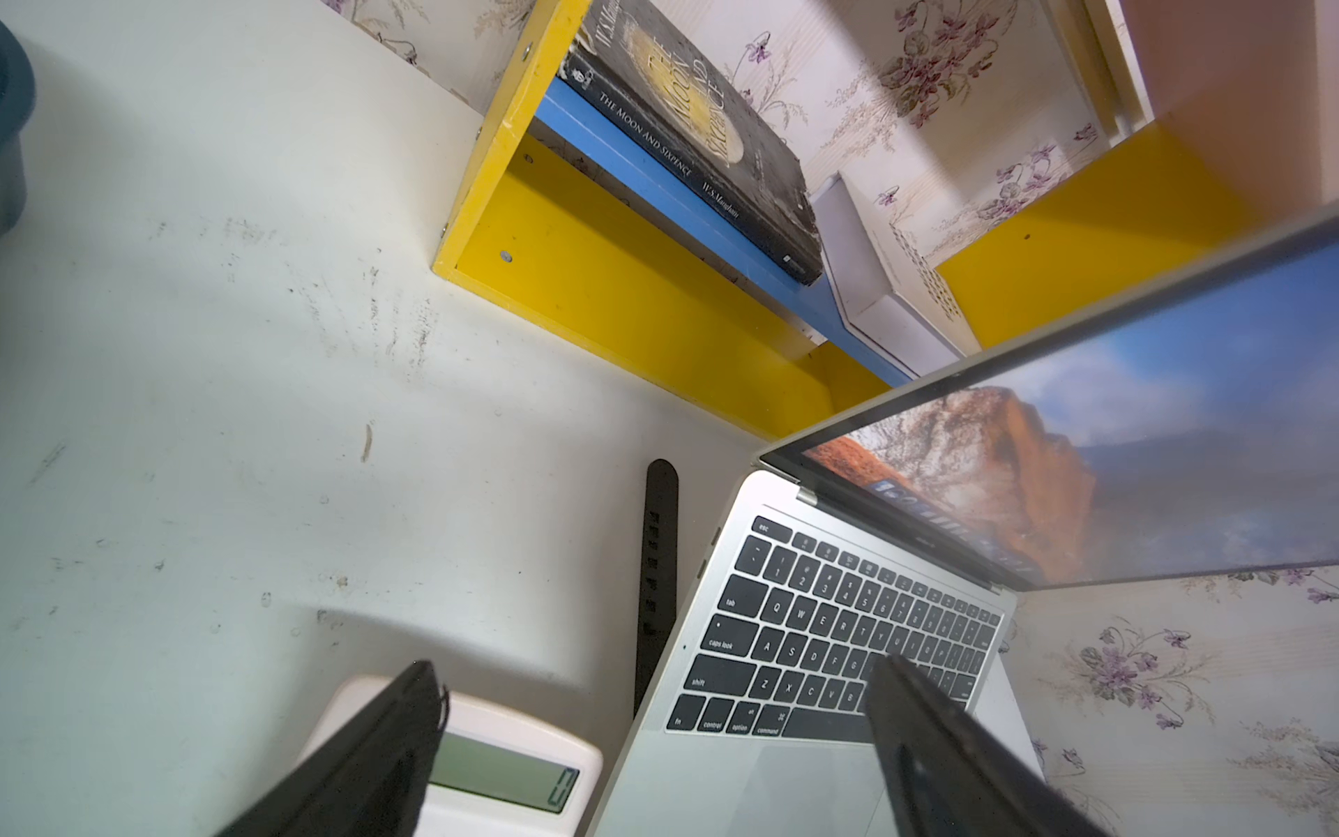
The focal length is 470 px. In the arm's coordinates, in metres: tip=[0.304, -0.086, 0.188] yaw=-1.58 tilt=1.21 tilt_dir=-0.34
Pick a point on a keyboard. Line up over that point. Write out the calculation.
Keyboard: pixel (816, 608)
Going straight down, the gripper lands at: (394, 727)
Gap right in the image ≈ 0.154 m
Gap up in the image ≈ 0.048 m
Image right, in the arm's axes = (cos(yaw), sin(yaw)) = (cos(-1.58), sin(-1.58)) = (-0.009, -1.000)
Image up, in the arm's axes = (-sin(yaw), cos(yaw)) = (1.000, -0.009)
Move = gap right * image right + gap up * image up = 0.154 * (-0.009, -1.000) + 0.048 * (1.000, -0.009) = (0.047, -0.154) m
Goal = tip + move = (0.304, -0.086) + (0.047, -0.154) = (0.351, -0.240) m
Length of the move = sqrt(0.047^2 + (-0.154)^2) = 0.161 m
Lined up already (within 0.02 m)? 0.161 >= 0.02, so no
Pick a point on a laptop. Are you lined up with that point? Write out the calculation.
Laptop: pixel (1123, 448)
Going straight down, the gripper lands at: (394, 727)
Gap right in the image ≈ 0.164 m
Gap up in the image ≈ 0.079 m
Image right, in the arm's axes = (cos(yaw), sin(yaw)) = (cos(-1.58), sin(-1.58)) = (-0.009, -1.000)
Image up, in the arm's axes = (-sin(yaw), cos(yaw)) = (1.000, -0.009)
Move = gap right * image right + gap up * image up = 0.164 * (-0.009, -1.000) + 0.079 * (1.000, -0.009) = (0.078, -0.165) m
Goal = tip + move = (0.304, -0.086) + (0.078, -0.165) = (0.382, -0.251) m
Length of the move = sqrt(0.078^2 + (-0.165)^2) = 0.183 m
Lined up (within 0.02 m)? 0.183 >= 0.02, so no
